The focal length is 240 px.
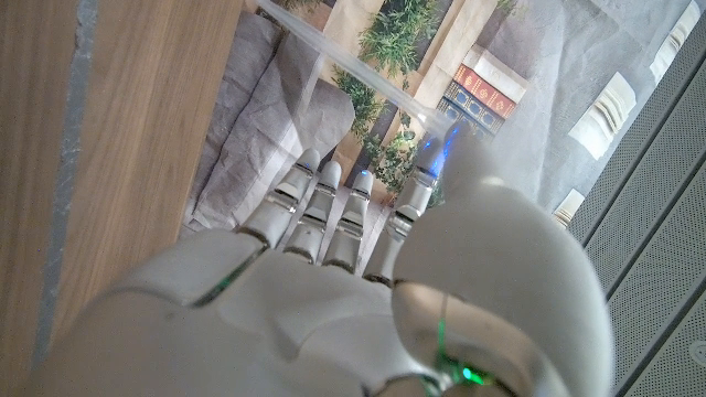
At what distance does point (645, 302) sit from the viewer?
0.975 m

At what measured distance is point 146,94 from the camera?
320mm

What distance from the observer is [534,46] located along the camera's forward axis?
0.479m

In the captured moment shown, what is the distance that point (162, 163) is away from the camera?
402 millimetres

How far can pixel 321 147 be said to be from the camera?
1.750ft

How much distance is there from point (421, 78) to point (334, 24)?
0.622 feet

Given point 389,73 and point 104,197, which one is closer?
point 104,197

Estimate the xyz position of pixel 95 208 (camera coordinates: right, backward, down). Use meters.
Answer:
(-0.330, -0.309, 0.002)

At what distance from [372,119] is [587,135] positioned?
0.463m

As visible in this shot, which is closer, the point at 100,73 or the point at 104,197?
the point at 100,73

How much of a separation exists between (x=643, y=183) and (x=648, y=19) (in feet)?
3.217

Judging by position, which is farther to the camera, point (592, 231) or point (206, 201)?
point (592, 231)

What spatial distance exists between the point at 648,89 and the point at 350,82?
0.625m

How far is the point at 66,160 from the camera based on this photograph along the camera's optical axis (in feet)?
0.833

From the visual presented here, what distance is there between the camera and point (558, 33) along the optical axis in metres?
0.479

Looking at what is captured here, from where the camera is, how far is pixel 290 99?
508 millimetres

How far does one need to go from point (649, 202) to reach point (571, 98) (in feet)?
3.280

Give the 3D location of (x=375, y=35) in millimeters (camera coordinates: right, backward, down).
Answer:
(34, -461, -297)

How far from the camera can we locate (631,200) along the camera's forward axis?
1.119 meters

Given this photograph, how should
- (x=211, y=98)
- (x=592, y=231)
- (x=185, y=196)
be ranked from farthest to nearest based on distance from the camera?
(x=592, y=231)
(x=185, y=196)
(x=211, y=98)

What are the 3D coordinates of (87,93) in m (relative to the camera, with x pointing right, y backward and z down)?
(-0.275, -0.250, -0.107)

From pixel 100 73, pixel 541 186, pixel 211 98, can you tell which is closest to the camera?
pixel 100 73

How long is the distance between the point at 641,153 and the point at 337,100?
1.533 meters
